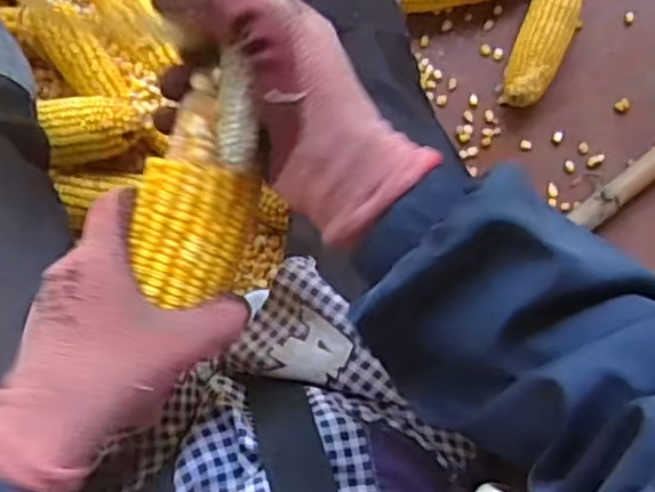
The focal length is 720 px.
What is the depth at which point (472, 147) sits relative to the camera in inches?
32.89

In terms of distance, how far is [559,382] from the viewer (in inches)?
10.61

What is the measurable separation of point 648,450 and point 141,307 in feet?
0.719

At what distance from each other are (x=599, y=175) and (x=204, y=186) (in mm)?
621

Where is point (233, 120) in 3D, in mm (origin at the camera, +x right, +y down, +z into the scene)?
(-40, -54, 330)

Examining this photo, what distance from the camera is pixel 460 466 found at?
37.3 centimetres

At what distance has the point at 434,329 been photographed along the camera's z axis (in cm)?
30.7

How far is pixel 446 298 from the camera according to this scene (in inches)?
11.99

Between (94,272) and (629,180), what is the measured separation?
26.24 inches

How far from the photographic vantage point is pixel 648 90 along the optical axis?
0.867m

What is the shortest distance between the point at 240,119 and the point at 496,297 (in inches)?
5.38

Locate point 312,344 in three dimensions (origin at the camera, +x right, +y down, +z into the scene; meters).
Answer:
(-0.008, 0.058, 0.415)

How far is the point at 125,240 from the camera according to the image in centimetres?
34.9

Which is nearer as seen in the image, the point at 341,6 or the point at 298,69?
the point at 298,69

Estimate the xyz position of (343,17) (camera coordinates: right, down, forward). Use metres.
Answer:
(0.015, -0.181, 0.609)

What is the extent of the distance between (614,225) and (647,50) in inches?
8.67

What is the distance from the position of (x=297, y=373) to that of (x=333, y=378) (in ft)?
0.070

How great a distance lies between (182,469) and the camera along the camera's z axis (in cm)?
36.6

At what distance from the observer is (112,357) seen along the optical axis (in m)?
0.311
